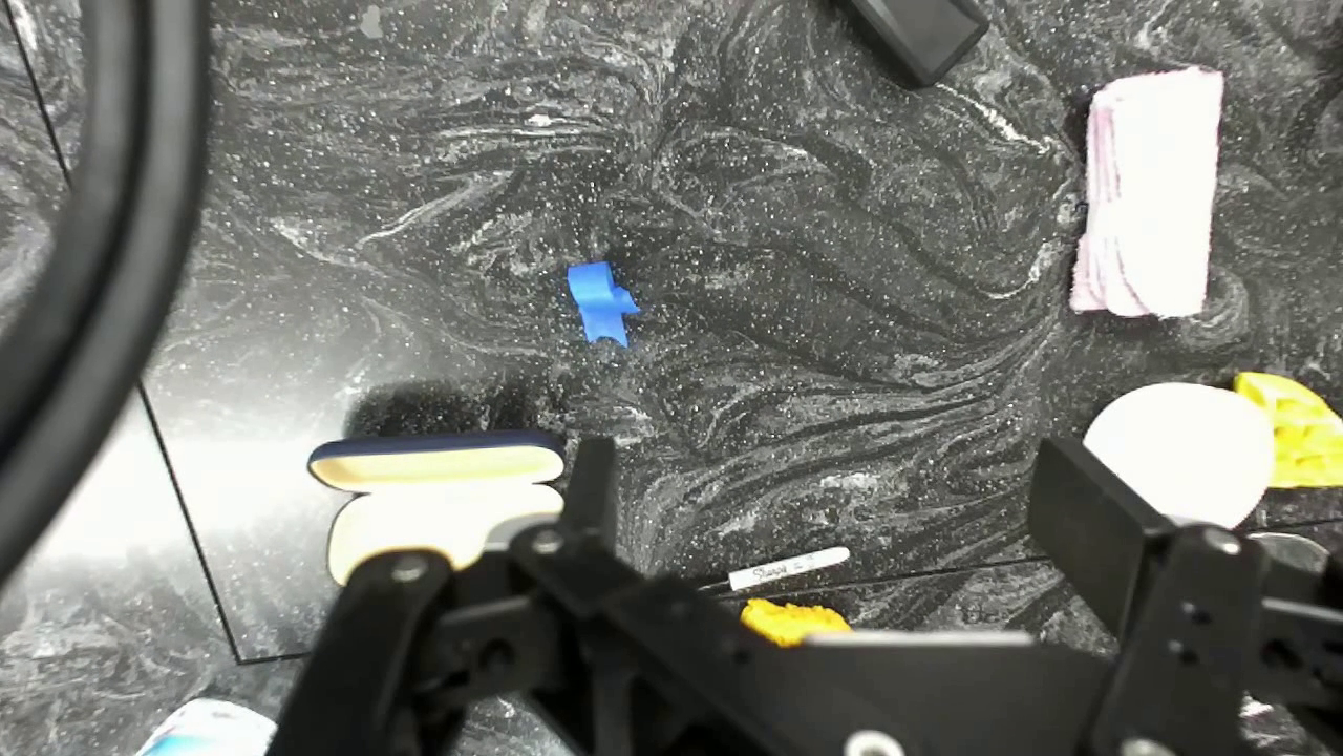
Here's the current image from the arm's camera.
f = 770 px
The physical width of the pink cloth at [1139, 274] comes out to 0.072 meters.
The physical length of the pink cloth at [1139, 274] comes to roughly 0.142 meters.
